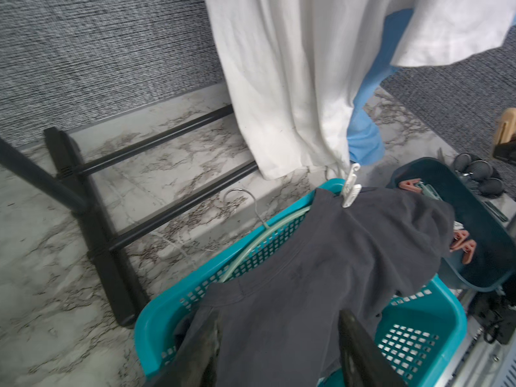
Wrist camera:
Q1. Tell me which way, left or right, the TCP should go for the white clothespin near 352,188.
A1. right

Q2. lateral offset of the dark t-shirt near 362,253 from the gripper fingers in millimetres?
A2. right: 116 millimetres

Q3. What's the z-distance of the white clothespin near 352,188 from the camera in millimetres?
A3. 300 millimetres

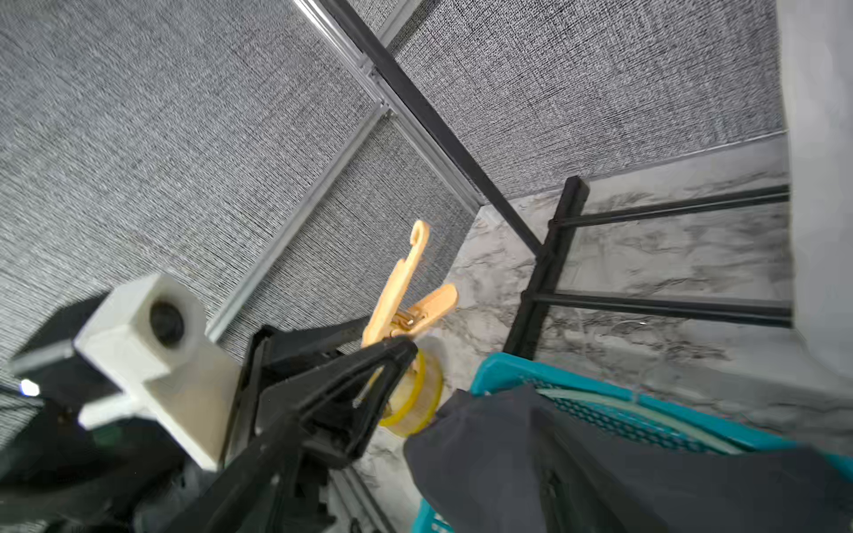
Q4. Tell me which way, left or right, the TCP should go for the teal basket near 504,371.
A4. right

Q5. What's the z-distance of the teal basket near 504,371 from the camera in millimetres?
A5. 396 millimetres

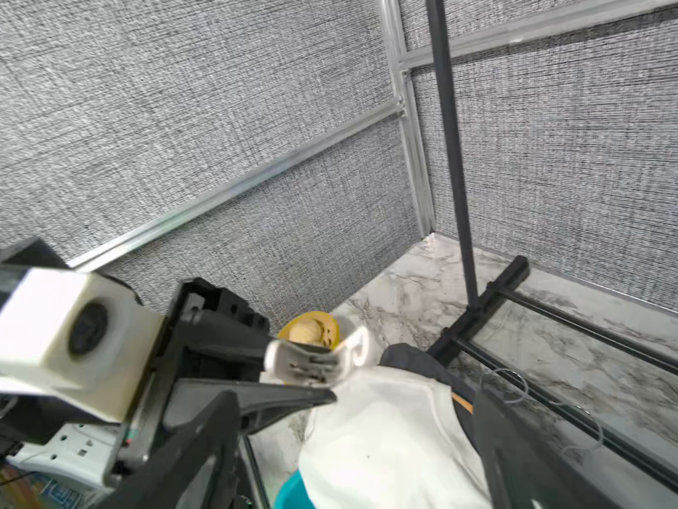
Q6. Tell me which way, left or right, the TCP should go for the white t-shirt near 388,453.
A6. right

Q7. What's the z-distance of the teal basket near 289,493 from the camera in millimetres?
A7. 378 millimetres

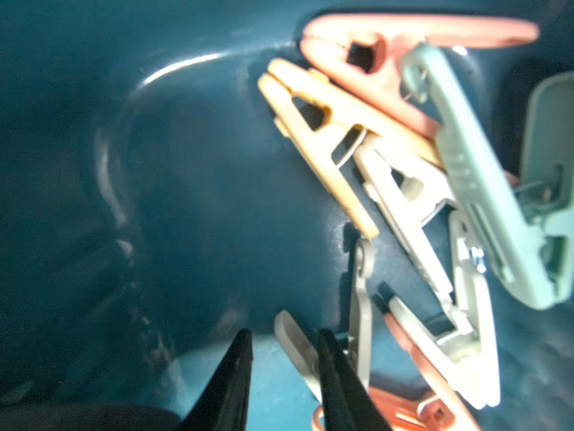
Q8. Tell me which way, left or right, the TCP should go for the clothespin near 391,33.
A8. right

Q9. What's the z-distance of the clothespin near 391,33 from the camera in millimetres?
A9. 64 millimetres

